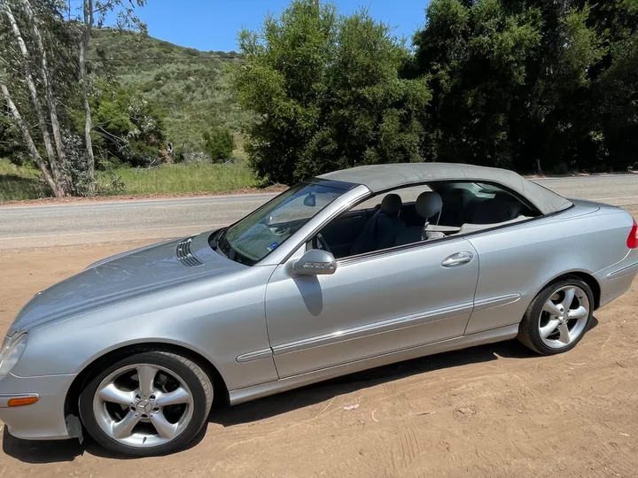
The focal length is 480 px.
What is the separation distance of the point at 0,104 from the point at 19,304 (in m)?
17.5

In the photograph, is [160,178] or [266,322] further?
[160,178]

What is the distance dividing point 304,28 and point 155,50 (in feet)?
206

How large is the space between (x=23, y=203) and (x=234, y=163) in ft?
64.4

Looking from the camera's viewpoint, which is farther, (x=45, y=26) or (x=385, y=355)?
(x=45, y=26)

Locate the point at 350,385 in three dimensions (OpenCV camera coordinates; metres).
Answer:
(0.23, 1.06, 3.46)

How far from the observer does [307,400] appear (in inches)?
130

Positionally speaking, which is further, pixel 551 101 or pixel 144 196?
pixel 551 101

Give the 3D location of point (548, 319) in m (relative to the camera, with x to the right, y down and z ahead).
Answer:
(1.79, 0.63, 3.74)

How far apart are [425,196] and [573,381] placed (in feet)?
5.54

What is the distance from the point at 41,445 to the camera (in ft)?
9.57

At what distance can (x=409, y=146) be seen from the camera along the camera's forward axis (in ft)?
67.3

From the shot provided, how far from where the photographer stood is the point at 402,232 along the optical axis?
11.5 ft

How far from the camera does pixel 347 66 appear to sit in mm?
19859

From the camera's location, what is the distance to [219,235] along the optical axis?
3.85 m

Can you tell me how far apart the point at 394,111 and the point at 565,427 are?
736 inches

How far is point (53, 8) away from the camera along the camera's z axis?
17.9m

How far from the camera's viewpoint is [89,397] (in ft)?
8.69

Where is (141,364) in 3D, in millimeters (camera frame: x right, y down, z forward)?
(-990, 698, 2676)

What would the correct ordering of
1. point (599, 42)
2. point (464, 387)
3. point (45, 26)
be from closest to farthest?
point (464, 387)
point (45, 26)
point (599, 42)

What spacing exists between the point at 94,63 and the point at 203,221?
1422 cm

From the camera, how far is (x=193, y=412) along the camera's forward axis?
110 inches

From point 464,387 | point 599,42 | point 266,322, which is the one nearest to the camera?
point 266,322
